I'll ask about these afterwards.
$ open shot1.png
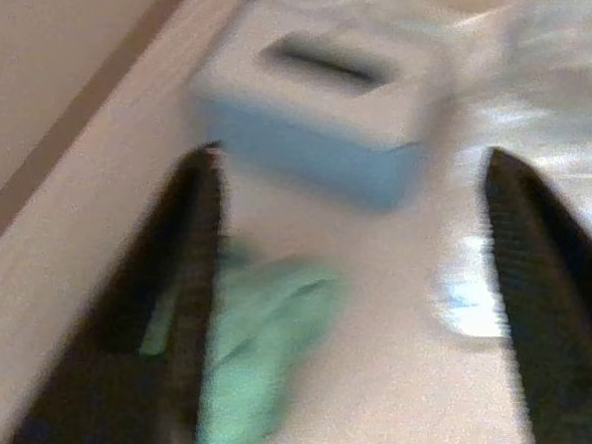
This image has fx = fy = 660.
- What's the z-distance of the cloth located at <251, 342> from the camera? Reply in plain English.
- 386 mm from the camera.
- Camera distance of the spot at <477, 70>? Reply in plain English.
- It's 474 mm away.
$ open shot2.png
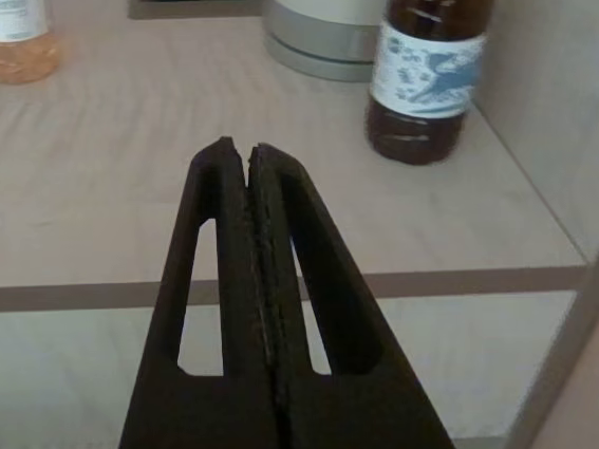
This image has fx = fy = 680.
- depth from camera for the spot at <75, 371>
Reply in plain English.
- Close to 394 mm.
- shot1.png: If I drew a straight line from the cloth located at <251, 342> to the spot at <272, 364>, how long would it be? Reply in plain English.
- Estimated: 18 mm.
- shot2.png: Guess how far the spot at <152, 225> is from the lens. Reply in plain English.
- Roughly 405 mm.
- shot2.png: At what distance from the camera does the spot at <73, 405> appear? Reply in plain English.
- It's roughly 414 mm from the lens.
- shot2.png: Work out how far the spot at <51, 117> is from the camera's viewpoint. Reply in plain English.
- About 481 mm.
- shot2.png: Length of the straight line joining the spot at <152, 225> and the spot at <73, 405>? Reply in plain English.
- Roughly 124 mm.
